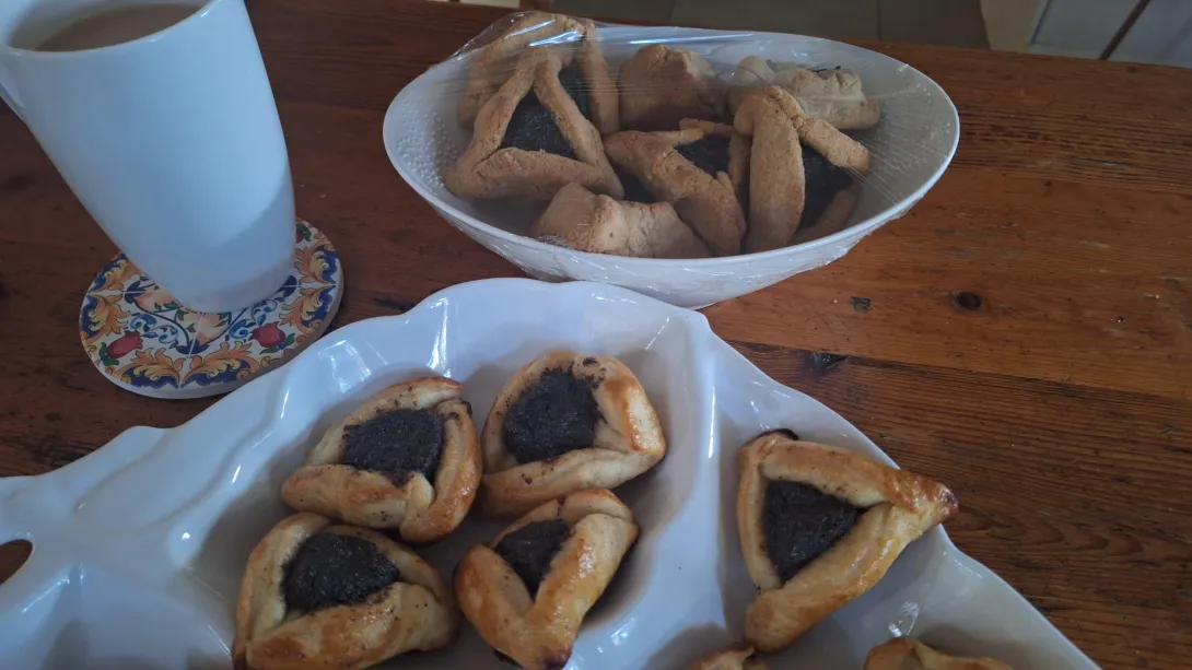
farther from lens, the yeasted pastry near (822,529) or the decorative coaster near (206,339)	the decorative coaster
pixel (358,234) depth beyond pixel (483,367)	72 mm
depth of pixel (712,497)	281 mm
